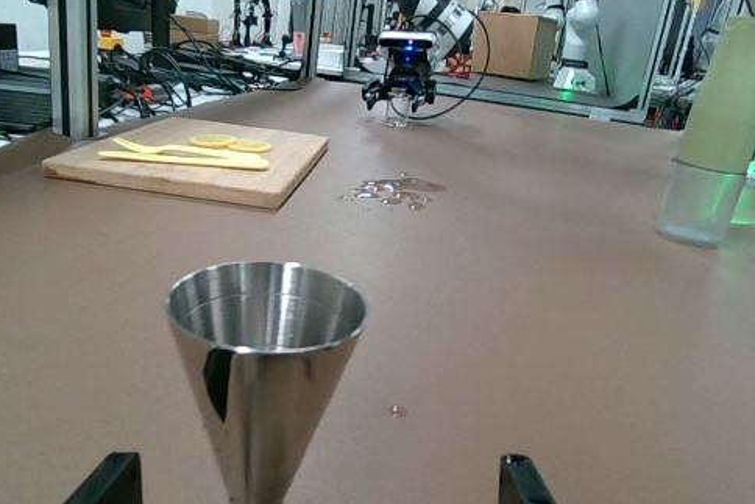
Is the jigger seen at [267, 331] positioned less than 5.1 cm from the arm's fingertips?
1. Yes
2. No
1.
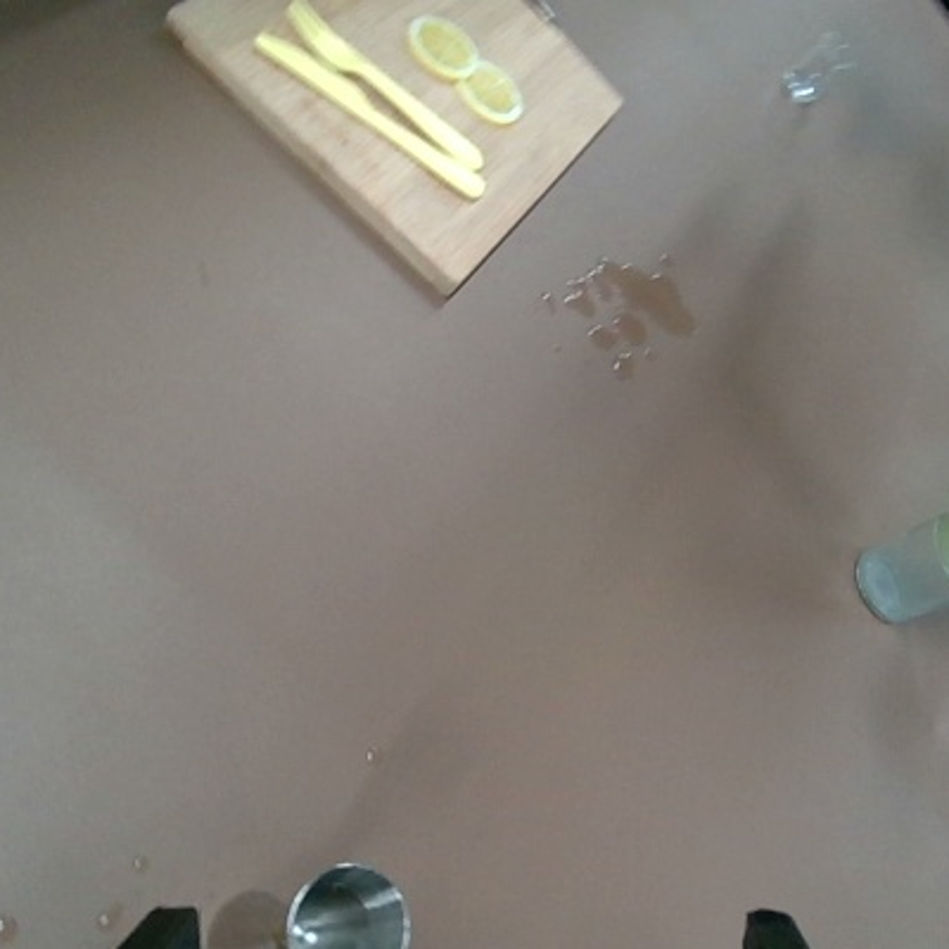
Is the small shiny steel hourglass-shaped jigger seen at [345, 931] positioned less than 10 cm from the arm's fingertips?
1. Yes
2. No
2.
